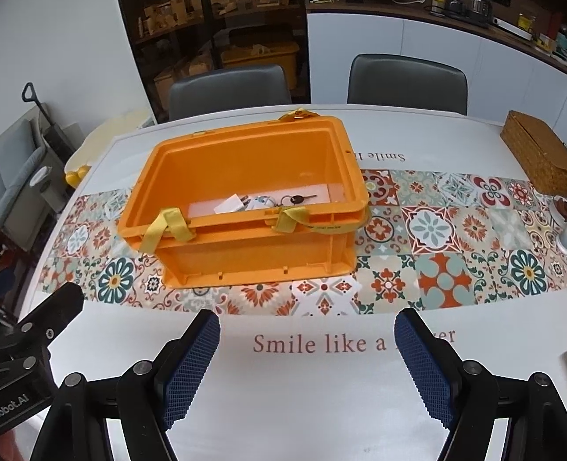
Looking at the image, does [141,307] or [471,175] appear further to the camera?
[471,175]

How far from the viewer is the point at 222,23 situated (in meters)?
1.298

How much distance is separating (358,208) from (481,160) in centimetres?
49.1

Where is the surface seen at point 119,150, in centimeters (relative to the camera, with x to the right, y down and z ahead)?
(-51.9, -25.1, 71.1)

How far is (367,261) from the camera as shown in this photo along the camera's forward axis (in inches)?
15.24

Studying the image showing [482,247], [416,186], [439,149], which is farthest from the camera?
[439,149]

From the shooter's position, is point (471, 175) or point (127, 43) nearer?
point (471, 175)

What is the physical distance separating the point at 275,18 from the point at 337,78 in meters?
0.748

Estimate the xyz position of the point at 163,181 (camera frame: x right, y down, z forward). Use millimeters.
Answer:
(-187, -77, 390)

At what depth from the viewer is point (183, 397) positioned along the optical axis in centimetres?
8.0

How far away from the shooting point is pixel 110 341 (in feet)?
1.141

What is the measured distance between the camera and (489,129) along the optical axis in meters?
0.597

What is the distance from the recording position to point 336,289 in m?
0.367

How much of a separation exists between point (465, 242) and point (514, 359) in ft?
0.710

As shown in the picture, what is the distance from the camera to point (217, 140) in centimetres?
39.4

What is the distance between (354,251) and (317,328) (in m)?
0.121

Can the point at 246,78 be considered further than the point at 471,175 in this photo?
Yes

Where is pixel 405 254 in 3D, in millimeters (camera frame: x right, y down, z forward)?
(186, 37, 385)

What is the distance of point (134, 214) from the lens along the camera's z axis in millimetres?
311

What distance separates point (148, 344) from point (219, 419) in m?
0.154

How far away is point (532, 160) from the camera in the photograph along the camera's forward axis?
0.438 meters

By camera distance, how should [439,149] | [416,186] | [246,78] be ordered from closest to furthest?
[416,186], [439,149], [246,78]

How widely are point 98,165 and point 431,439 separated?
100.3 centimetres
